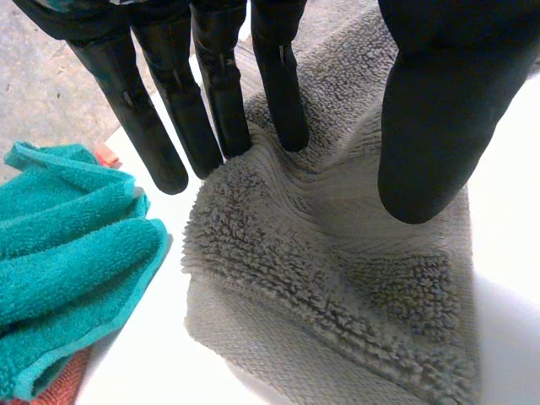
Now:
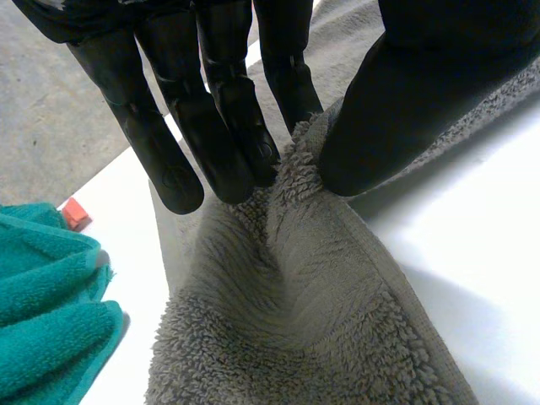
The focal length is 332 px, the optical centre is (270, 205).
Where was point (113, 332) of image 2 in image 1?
[159, 248]
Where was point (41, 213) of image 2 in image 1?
[76, 152]
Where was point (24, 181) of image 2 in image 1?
[52, 135]
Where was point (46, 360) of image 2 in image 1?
[101, 270]
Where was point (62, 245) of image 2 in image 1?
[99, 181]
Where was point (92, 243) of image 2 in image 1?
[127, 177]
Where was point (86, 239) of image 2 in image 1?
[121, 174]
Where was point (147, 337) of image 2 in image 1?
hidden
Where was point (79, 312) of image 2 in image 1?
[126, 227]
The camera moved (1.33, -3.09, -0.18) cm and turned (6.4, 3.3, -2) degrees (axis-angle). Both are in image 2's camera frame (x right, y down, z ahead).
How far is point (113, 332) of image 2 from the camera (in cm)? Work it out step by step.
Match in image 1: (159, 248)
Lens distortion: small
Corrected for the turn = (159, 248) rotated by (-6.4, -3.3, 2) degrees = (133, 283)
Parallax in y = 283 - 332 = -49 px
Pixels from centre = 283 - 205 = 78 px
Depth = (focal length * move down - pixels from centre * move ahead) / parallax = (332 * (-3.09) - 78 * (-0.18)) / (-49) = (-1025.88 - (-14.04)) / (-49) = -1011.84 / (-49) = 20.6 cm
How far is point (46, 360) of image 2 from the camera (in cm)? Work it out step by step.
Match in image 1: (101, 270)
Lens distortion: small
Corrected for the turn = (101, 270) rotated by (-6.4, -3.3, 2) degrees = (68, 306)
Parallax in y = 306 - 360 = -54 px
Pixels from centre = 306 - 205 = 101 px
Depth = (focal length * move down - pixels from centre * move ahead) / parallax = (332 * (-3.09) - 101 * (-0.18)) / (-54) = (-1025.88 - (-18.18)) / (-54) = -1007.7 / (-54) = 18.7 cm
